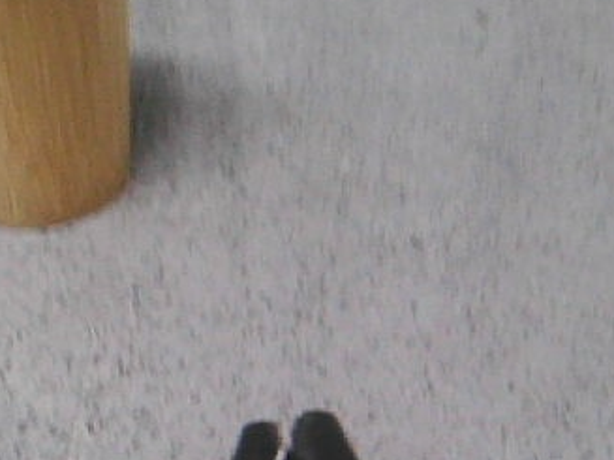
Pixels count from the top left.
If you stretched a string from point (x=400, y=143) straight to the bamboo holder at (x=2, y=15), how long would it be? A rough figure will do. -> 195 mm.
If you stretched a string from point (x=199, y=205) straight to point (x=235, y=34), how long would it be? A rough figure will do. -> 124 mm.
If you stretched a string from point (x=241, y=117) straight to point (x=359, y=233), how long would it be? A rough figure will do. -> 86 mm.
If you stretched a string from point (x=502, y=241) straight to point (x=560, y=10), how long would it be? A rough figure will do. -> 191 mm.
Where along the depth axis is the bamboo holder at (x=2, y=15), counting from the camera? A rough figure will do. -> 288 mm.
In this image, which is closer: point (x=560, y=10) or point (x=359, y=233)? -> Point (x=359, y=233).
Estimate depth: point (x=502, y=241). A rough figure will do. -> 387 mm.
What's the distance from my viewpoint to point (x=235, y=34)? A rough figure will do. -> 467 mm.
